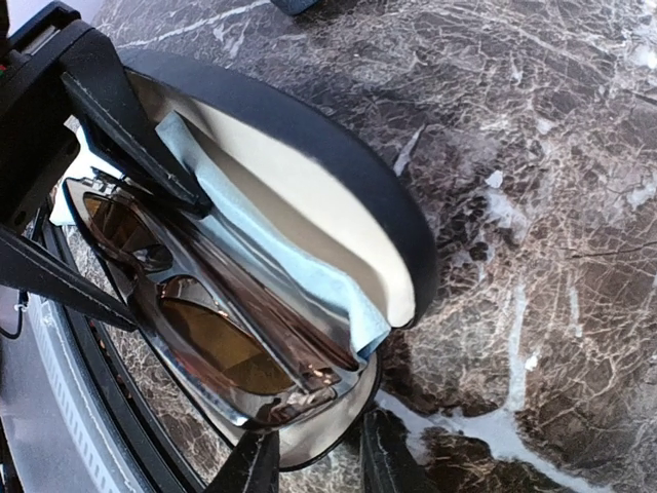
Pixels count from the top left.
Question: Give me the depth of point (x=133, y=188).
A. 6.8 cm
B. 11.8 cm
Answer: B. 11.8 cm

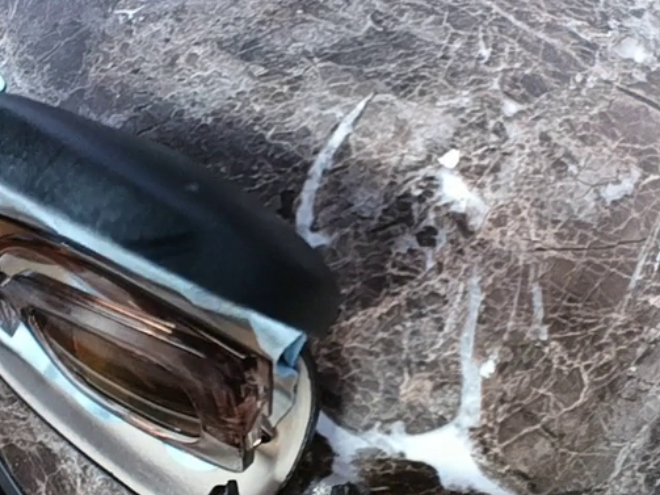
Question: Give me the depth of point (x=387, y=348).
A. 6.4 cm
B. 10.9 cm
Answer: B. 10.9 cm

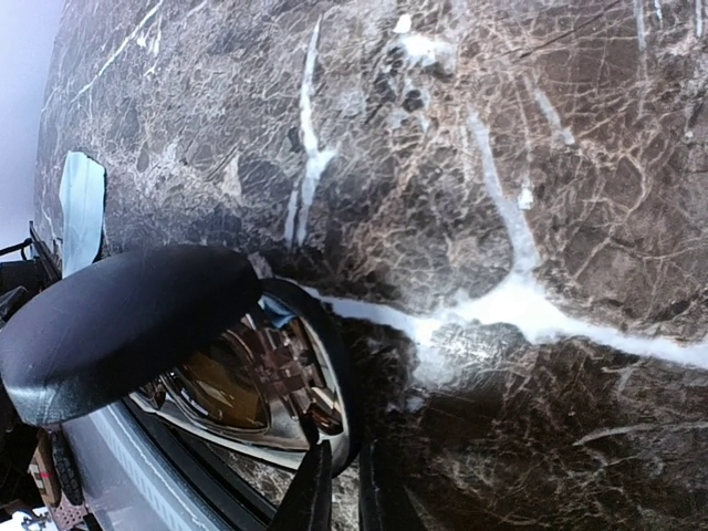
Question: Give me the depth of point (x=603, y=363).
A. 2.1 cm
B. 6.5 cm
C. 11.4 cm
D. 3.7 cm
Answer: B. 6.5 cm

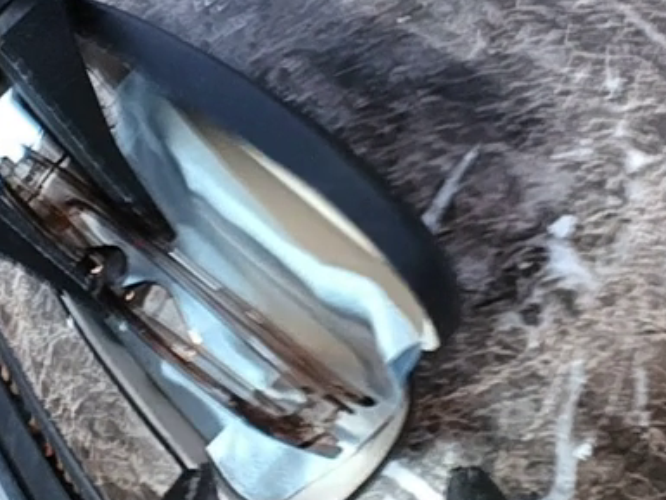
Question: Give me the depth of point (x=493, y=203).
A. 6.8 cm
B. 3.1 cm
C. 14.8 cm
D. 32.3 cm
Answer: C. 14.8 cm

